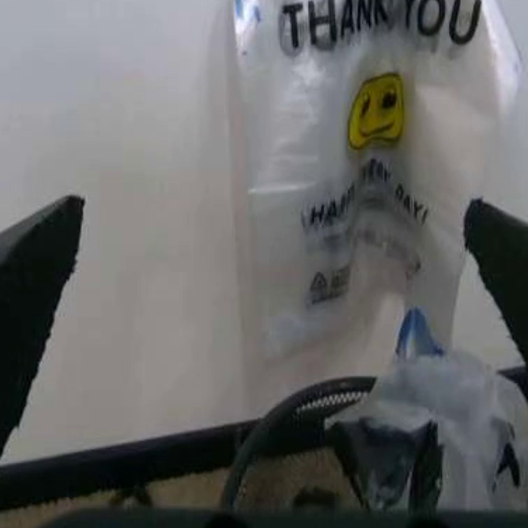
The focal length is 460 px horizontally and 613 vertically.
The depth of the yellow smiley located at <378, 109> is 489 mm.
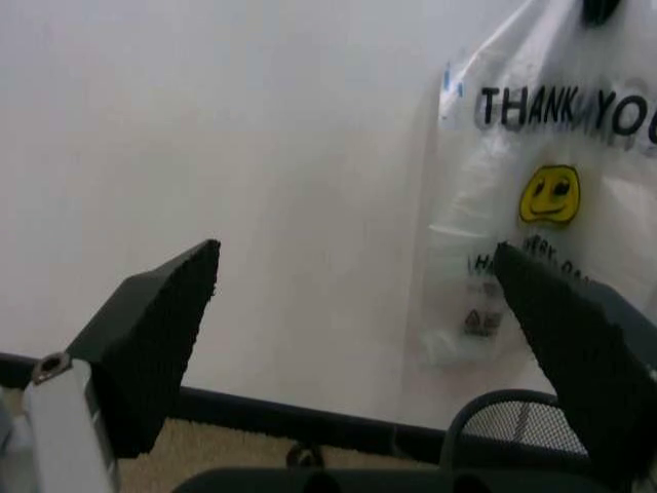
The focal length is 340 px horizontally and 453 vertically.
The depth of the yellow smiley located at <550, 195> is 414 mm.
